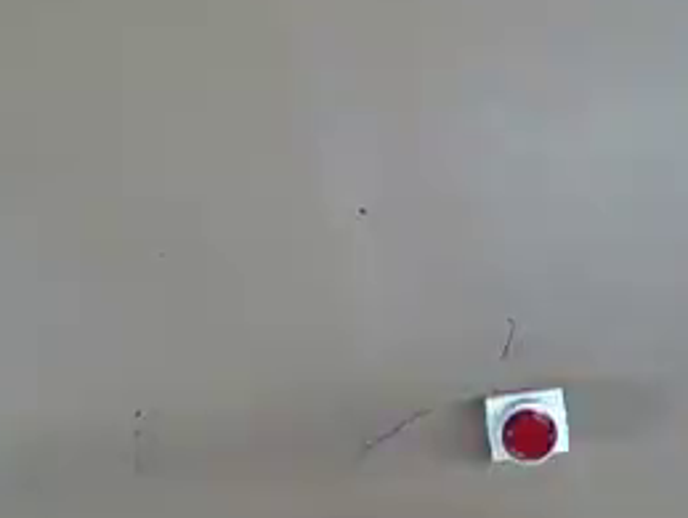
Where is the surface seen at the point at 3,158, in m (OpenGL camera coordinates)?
(-0.169, 0.049, -0.562)

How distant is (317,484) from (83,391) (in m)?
0.130

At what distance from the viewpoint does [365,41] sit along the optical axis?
1.753 feet

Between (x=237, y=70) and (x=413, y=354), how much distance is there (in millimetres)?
168

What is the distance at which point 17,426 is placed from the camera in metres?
0.559

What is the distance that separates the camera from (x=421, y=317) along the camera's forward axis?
52.8 centimetres

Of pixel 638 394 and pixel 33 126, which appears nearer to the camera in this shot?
pixel 638 394

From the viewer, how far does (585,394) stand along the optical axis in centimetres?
51.5

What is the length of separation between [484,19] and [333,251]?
0.455 ft

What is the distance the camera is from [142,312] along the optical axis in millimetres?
550

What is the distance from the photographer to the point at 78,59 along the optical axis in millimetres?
556

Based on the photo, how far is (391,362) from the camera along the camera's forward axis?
53.0cm

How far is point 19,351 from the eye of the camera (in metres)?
0.559

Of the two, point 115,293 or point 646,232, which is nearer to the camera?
point 646,232

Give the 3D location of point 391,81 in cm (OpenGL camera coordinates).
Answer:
(2.6, 8.9, -53.2)

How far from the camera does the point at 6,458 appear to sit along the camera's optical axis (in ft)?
1.837

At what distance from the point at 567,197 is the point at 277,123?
0.495ft

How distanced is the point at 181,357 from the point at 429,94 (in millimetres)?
184

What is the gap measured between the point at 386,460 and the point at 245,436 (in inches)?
2.91

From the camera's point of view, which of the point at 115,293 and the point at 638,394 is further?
the point at 115,293

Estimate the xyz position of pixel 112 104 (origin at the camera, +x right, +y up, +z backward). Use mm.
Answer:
(-114, 76, -553)
